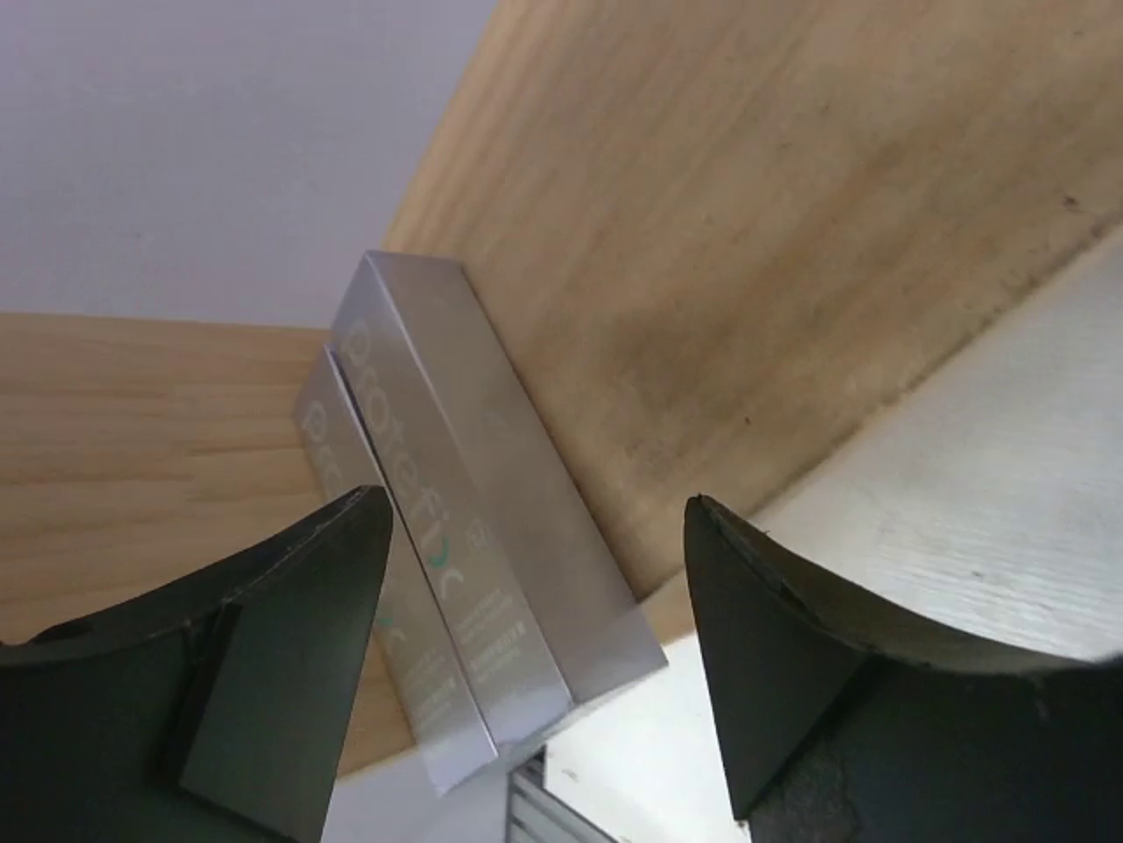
width of the silver carton at pixel (x=551, y=633)? Roughly is fine. Tell me briefly. About 0.05m.
What's the depth of the silver carton at pixel (x=551, y=633) in this frame? Roughly is fine. Tell me briefly. The silver carton at pixel (x=551, y=633) sits about 0.19m away.
